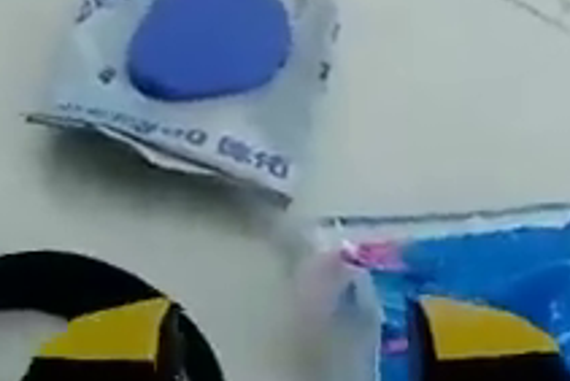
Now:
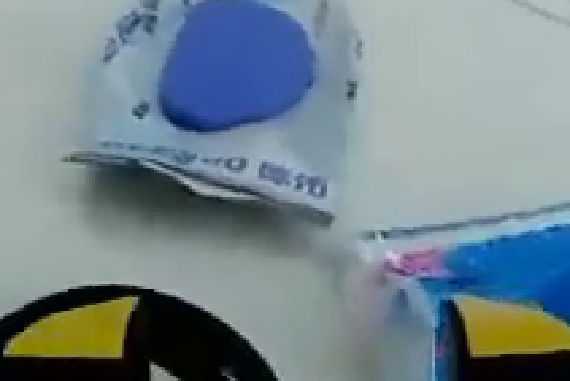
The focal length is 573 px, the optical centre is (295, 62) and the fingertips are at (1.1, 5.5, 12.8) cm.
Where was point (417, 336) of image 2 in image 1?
[363, 332]
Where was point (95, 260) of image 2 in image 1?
[51, 227]
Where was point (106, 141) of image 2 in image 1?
[66, 104]
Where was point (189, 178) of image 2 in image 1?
[148, 148]
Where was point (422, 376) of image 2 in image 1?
[366, 375]
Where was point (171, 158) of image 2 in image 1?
[131, 126]
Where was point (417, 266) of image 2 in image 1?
[373, 257]
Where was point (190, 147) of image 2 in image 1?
[151, 116]
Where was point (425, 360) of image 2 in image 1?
[370, 358]
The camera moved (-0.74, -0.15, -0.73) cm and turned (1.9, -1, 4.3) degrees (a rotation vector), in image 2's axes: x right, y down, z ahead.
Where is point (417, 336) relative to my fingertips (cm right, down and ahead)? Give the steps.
Same point in image 1: (363, 332)
Lens distortion: too large to triangulate
Estimated depth ≈ 14.8 cm
Right of the camera ≈ 3.5 cm
Down from the camera ≈ 7.9 cm
From the fingertips = (right, down, depth) - fingertips = (3.5, 7.9, 14.8) - (1.1, 5.5, 12.8) = (2.4, 2.4, 2.0) cm
Between the fingers? no
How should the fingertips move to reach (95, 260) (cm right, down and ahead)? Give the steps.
Same point in image 1: (51, 227)
Lens distortion: too large to triangulate
Estimated depth ≈ 19.4 cm
Right of the camera ≈ -7.4 cm
Down from the camera ≈ 7.4 cm
From the fingertips = (right, down, depth) - fingertips = (-7.4, 7.4, 19.4) - (1.1, 5.5, 12.8) = (-8.5, 1.9, 6.6) cm
Between the fingers? no
